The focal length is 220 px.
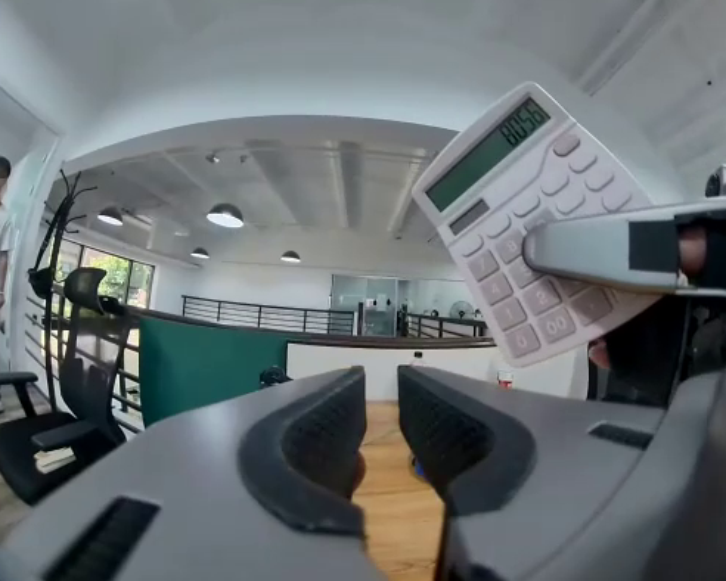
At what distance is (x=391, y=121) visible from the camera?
38.68 inches

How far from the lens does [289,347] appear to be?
0.842 meters

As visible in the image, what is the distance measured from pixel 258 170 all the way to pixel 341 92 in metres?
2.949

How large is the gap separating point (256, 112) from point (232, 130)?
215mm

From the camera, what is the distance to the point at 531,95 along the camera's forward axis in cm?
8.2

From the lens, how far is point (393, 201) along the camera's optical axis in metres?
4.316

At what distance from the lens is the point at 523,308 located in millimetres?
110

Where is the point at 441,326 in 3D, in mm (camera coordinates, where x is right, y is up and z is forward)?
(1357, -647, 3728)

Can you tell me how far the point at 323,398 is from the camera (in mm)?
81

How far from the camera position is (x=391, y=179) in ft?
11.816

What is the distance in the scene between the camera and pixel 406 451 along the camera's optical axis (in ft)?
1.660

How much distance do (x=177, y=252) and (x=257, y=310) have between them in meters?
2.761

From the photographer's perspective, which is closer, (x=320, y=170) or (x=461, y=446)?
(x=461, y=446)

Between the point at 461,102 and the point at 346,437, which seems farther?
the point at 461,102

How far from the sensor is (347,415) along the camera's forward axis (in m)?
0.095

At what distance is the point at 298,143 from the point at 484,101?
2.452 meters

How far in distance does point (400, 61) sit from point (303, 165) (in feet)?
8.459

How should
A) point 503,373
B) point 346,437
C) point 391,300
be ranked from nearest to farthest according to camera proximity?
point 346,437 → point 503,373 → point 391,300

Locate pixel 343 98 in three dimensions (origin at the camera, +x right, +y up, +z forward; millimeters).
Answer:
(-129, 1085, 988)

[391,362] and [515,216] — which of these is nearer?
[515,216]

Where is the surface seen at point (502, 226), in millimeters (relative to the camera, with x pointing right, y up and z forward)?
(84, 37, 115)

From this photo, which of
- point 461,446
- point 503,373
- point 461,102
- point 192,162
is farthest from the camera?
point 192,162

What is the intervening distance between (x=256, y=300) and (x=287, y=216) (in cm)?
259.9
